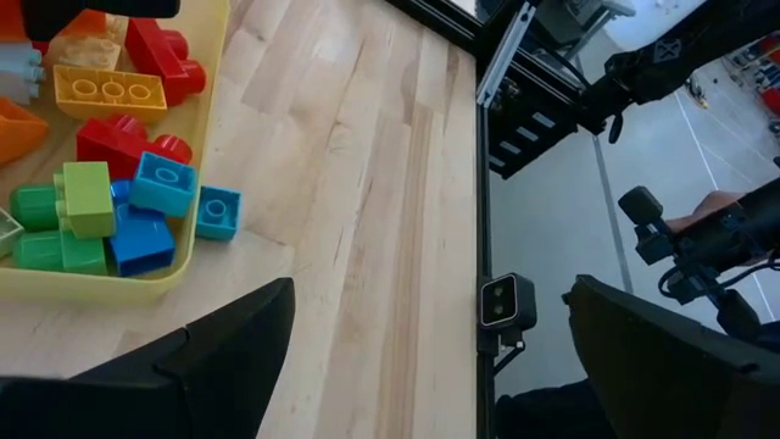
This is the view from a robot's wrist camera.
(1) what's the in-plane offset to the light green block at [82, 182] from the tool tip's line
Report lengths in centimeters.
Solution: Left by 18 cm / up by 1 cm
(2) Is the blue block at [166, 178] sitting left or right of the fingertips?
Solution: Left
(3) Need depth of the red block at [112, 142] from the camera. Report lengths in centimeters.
Solution: About 25 cm
(4) Up or down, and how much, to bring the fingers in line with the red block at [112, 142] in the wrist camera picture, in centimeters?
Solution: Up by 2 cm
